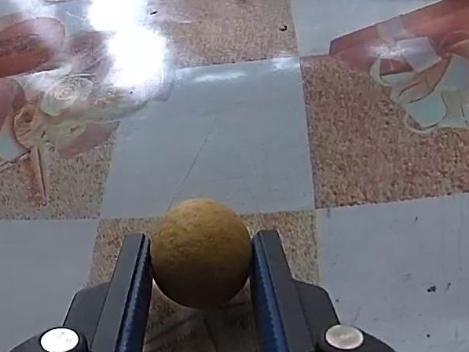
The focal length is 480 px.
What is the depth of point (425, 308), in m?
0.111
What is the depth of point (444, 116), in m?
0.149
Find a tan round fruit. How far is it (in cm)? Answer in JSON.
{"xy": [200, 253], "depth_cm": 10.7}
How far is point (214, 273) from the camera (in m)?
0.106
